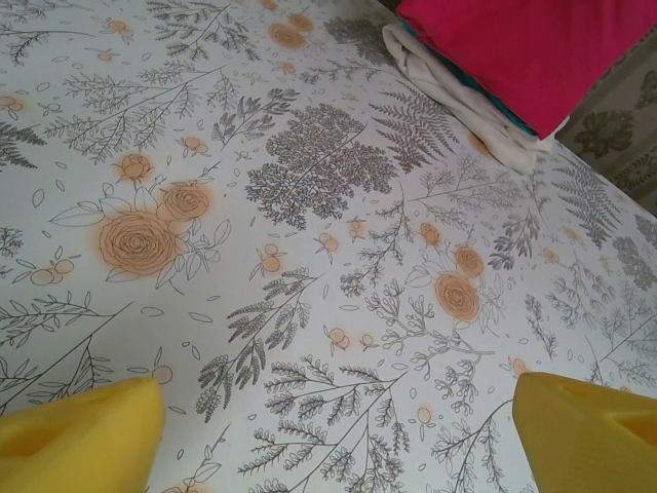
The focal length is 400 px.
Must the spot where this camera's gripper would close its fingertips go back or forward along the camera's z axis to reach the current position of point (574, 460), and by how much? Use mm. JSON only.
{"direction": "back", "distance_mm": 20}

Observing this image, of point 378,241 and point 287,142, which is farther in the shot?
point 287,142

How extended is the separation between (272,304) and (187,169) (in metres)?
0.109

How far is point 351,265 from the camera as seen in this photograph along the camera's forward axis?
0.904ft

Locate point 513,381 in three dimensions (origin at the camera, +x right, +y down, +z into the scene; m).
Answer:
(0.126, 0.093, 0.274)

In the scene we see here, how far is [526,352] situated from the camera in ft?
0.964

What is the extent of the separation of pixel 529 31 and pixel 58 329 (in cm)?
43.7

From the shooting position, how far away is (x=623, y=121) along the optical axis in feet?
1.661

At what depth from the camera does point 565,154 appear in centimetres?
50.2

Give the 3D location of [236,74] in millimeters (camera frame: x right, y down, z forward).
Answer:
(-81, -147, 339)

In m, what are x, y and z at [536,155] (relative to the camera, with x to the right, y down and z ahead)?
(0.218, -0.098, 0.423)

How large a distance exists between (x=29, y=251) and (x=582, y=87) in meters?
0.462

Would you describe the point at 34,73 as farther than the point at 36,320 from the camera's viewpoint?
Yes

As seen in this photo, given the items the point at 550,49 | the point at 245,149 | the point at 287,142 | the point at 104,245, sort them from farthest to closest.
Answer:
1. the point at 550,49
2. the point at 287,142
3. the point at 245,149
4. the point at 104,245

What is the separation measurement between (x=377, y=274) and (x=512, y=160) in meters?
0.244

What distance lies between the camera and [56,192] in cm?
22.3

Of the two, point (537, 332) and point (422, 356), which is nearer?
point (422, 356)

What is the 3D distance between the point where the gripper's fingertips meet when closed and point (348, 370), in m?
0.144

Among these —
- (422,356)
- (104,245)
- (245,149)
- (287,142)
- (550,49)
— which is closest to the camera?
(104,245)

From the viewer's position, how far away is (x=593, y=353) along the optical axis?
0.321 metres

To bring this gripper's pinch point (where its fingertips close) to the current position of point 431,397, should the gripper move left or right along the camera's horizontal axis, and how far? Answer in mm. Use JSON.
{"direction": "right", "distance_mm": 59}

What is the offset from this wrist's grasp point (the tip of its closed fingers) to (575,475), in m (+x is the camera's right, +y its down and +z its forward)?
(0.043, 0.008, -0.021)

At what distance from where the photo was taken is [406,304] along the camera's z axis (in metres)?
0.275

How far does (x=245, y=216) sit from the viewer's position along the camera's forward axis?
26.4 centimetres

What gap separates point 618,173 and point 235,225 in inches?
21.31

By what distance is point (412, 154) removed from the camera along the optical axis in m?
0.375

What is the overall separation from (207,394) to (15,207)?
142 mm
